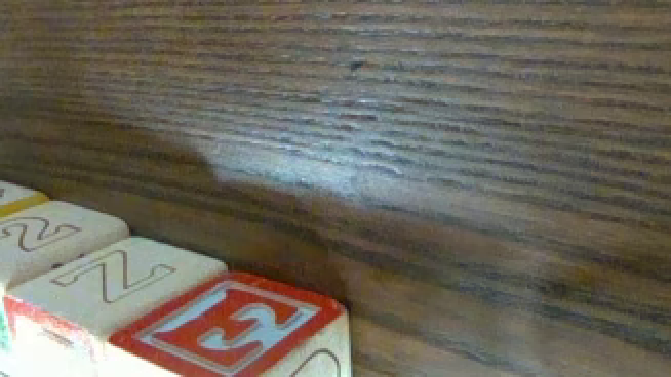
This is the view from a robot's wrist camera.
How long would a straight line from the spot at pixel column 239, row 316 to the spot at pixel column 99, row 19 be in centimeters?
6.7

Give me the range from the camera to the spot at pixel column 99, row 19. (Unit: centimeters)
13.7

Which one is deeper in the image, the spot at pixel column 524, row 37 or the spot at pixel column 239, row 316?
spot at pixel column 239, row 316

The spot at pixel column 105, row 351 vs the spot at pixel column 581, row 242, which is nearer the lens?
spot at pixel column 581, row 242

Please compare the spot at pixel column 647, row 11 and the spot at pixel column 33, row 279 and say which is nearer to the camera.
spot at pixel column 647, row 11

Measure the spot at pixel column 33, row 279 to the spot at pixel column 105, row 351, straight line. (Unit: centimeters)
2.9

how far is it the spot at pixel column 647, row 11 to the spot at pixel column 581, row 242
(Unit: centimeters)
3.2

